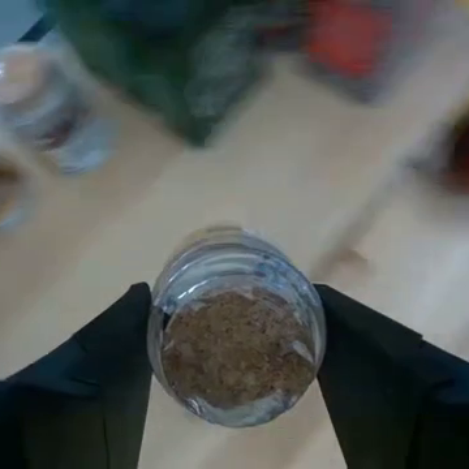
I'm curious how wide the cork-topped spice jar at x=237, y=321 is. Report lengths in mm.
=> 37
